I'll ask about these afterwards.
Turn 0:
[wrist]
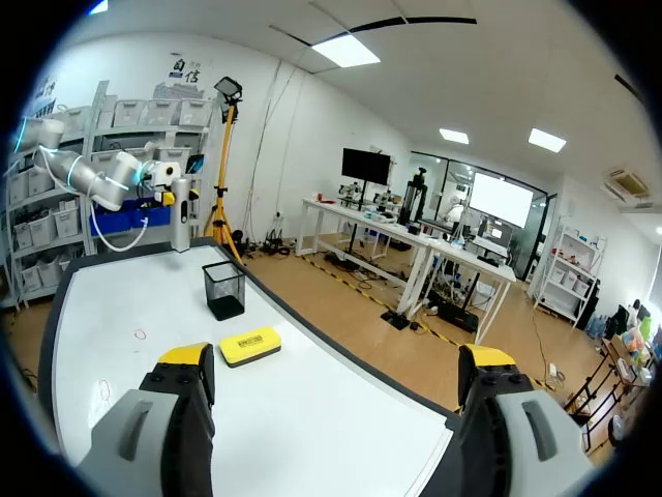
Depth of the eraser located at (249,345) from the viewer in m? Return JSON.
{"estimate_m": 0.33}
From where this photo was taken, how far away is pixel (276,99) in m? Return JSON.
{"estimate_m": 2.25}
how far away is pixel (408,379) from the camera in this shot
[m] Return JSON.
{"estimate_m": 1.23}
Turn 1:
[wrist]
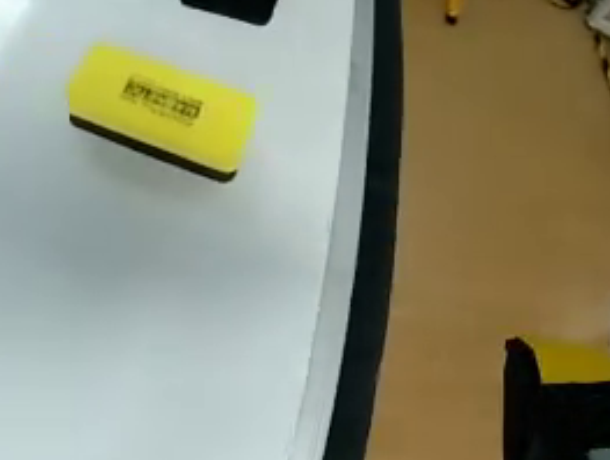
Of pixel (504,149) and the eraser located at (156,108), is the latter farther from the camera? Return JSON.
{"estimate": false}
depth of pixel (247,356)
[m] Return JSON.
{"estimate_m": 0.26}
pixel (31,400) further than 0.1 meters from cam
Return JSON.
{"estimate": true}
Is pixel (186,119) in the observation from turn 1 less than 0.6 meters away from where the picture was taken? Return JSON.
{"estimate": true}
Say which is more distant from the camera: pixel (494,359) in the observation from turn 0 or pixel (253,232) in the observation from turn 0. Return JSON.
{"estimate": "pixel (253,232) in the observation from turn 0"}
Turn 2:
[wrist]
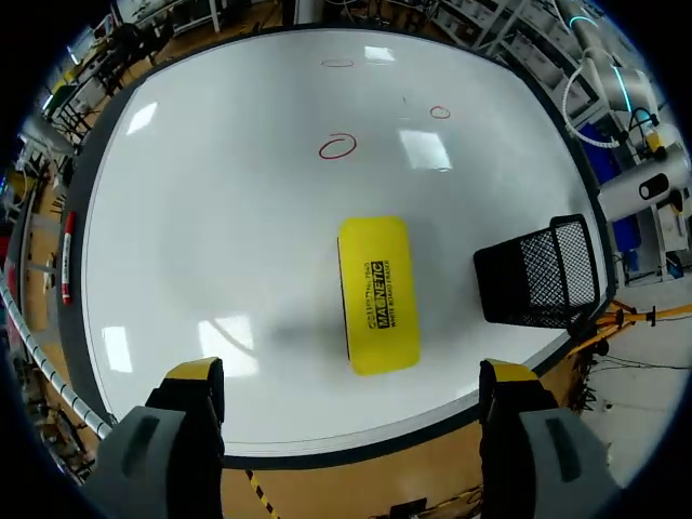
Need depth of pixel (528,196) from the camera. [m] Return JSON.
{"estimate_m": 0.23}
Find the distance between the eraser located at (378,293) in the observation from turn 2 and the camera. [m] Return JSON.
{"estimate_m": 0.15}
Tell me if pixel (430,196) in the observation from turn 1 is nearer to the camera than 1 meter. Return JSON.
{"estimate": false}
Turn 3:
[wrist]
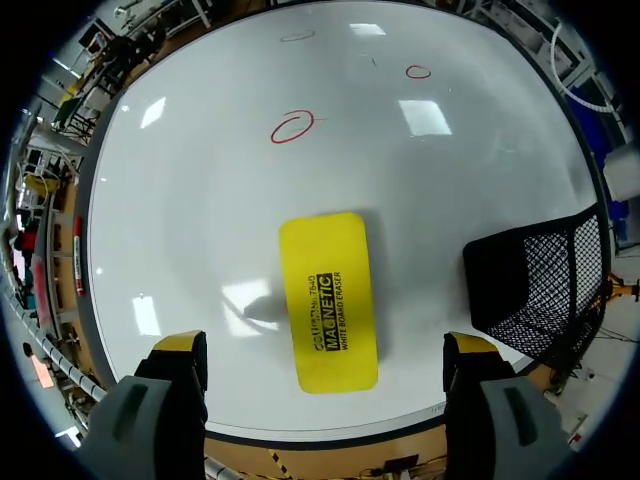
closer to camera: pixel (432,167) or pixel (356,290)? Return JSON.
{"estimate": "pixel (356,290)"}
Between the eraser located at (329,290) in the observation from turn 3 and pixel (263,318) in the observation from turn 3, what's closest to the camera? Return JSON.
{"estimate": "eraser located at (329,290) in the observation from turn 3"}
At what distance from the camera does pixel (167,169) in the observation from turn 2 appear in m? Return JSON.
{"estimate_m": 0.17}
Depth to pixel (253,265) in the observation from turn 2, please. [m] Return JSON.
{"estimate_m": 0.17}
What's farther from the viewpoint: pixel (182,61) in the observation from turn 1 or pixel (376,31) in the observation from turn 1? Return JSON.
{"estimate": "pixel (376,31) in the observation from turn 1"}
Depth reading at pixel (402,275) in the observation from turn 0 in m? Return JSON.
{"estimate_m": 2.89}
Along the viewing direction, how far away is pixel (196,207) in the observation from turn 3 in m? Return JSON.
{"estimate_m": 0.15}
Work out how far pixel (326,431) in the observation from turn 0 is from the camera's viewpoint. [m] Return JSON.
{"estimate_m": 0.23}
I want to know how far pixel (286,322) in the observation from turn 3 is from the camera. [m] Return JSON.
{"estimate_m": 0.14}
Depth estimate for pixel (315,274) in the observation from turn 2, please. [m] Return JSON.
{"estimate_m": 0.18}
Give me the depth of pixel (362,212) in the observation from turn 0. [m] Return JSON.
{"estimate_m": 2.39}
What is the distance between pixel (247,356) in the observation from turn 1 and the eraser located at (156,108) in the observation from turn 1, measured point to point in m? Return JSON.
{"estimate_m": 0.15}
